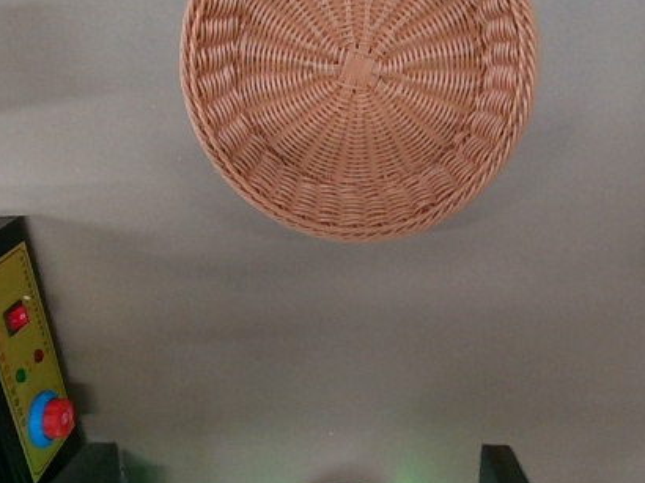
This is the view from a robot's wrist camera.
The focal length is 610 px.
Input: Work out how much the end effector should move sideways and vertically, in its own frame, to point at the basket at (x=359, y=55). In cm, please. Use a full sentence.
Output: It's 2.2cm to the right and 16.5cm up in the gripper's frame.
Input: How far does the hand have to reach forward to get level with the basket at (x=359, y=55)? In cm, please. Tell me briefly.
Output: It's 40.4cm.
